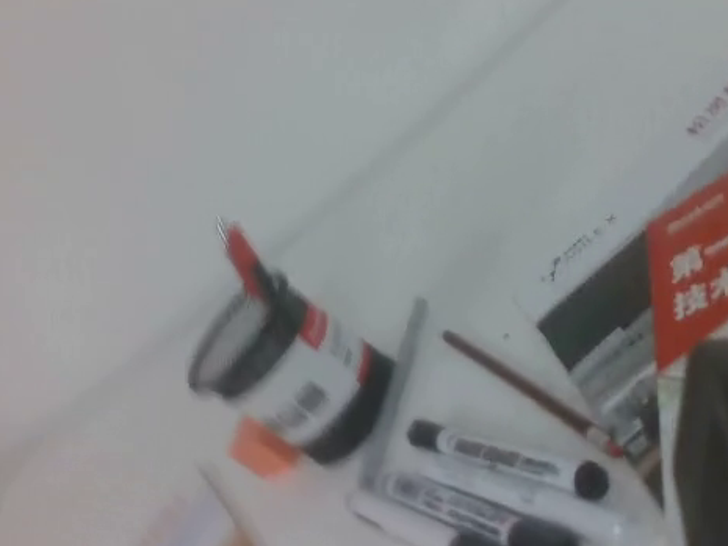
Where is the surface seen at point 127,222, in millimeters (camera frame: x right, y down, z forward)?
(-238, -51, 960)

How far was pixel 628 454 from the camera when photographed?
40.2 cm

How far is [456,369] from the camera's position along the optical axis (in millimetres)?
566

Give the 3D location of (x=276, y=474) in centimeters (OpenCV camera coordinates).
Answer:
(-6.1, 14.1, 66.6)

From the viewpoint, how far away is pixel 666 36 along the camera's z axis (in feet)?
1.978

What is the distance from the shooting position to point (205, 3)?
80.5 cm

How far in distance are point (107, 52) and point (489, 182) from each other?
374mm

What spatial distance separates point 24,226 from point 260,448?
1.468 ft

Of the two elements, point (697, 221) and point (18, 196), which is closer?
point (697, 221)

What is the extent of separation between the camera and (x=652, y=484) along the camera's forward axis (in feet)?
1.248

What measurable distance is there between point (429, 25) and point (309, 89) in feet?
0.409

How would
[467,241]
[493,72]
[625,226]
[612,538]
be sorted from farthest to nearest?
[493,72] > [467,241] > [625,226] > [612,538]

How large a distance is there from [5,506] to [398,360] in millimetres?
791

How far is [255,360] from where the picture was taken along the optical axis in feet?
1.877

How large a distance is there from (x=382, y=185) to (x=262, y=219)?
14.6 centimetres

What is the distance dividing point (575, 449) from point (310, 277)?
0.478 meters

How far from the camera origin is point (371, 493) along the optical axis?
1.782ft

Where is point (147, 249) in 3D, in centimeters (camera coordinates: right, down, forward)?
(-22.3, -2.5, 98.5)

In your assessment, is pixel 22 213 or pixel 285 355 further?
pixel 22 213

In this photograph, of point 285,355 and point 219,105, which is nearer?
point 285,355

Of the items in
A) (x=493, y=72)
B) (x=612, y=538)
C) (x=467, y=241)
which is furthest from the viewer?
(x=493, y=72)

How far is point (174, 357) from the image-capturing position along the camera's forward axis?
3.406 feet

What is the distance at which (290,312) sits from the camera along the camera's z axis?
1.922 ft
